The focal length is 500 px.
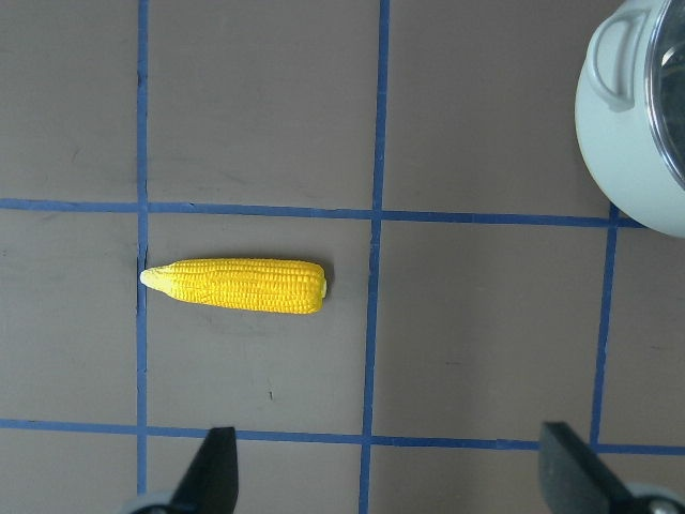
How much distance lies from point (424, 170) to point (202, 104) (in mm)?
232

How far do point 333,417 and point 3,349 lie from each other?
356 millimetres

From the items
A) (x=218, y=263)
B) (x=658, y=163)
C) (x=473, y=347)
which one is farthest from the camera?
(x=473, y=347)

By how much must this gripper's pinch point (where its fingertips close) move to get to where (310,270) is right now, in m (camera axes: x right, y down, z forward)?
(-0.046, -0.045, 0.310)

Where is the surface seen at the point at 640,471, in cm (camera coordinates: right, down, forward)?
(31.1, 22.9, 52.2)

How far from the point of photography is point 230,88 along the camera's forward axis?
19.49 inches

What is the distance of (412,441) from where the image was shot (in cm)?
52.3

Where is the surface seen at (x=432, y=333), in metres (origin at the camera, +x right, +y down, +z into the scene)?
(0.089, 0.080, 0.513)

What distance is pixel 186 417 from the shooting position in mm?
525

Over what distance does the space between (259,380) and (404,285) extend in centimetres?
18.2

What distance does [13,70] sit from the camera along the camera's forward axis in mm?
497

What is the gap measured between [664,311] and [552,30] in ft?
1.002

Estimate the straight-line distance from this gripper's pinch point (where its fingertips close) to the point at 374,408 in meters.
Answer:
0.375

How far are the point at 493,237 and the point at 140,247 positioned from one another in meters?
0.362

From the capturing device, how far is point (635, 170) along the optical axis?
40.3 cm

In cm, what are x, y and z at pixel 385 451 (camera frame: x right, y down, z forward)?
(4.1, 20.7, 52.5)

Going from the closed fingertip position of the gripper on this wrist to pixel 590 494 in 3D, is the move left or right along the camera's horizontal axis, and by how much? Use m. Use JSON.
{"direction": "right", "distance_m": 0.044}

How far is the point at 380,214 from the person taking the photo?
0.504m

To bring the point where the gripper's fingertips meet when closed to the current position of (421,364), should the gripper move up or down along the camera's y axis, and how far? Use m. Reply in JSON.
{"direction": "down", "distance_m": 0.055}

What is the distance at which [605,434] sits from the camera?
0.519 m

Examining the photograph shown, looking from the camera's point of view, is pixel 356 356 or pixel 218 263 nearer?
pixel 218 263

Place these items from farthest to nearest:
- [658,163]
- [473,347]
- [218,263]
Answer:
[473,347] > [218,263] > [658,163]

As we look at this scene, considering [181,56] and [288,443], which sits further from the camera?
[288,443]

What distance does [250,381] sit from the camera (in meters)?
0.521

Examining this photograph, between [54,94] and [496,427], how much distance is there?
22.39 inches

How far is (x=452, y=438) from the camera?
52.2 centimetres
